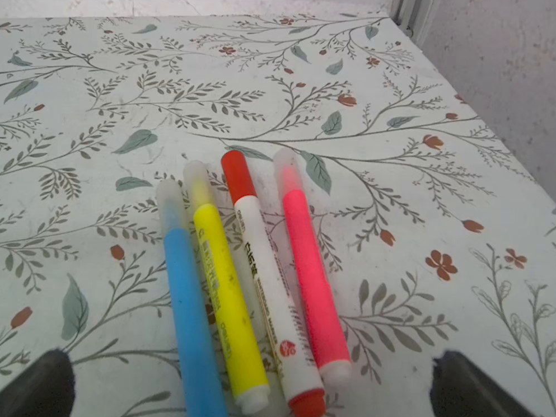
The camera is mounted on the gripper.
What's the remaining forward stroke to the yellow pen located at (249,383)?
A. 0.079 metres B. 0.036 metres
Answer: B
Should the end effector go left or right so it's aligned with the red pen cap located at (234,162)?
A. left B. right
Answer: A
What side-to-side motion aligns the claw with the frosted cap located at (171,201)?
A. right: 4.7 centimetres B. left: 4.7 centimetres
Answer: B
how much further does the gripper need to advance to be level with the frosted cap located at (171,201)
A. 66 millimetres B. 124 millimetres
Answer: B
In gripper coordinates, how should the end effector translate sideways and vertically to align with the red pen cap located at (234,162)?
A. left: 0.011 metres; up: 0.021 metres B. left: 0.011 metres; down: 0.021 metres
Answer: B
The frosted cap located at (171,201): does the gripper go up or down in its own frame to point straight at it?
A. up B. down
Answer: B
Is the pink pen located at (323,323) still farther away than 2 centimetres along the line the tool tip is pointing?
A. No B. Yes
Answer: B
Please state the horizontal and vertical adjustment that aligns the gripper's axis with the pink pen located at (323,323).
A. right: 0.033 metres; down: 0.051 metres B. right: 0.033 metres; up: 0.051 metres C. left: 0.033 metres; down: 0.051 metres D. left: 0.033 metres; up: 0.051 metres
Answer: A
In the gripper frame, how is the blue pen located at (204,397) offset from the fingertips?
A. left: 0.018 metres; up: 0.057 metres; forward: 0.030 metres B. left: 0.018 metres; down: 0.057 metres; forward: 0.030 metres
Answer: B
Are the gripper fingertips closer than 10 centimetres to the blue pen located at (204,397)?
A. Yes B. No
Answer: A
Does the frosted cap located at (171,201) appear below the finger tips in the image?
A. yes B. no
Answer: B
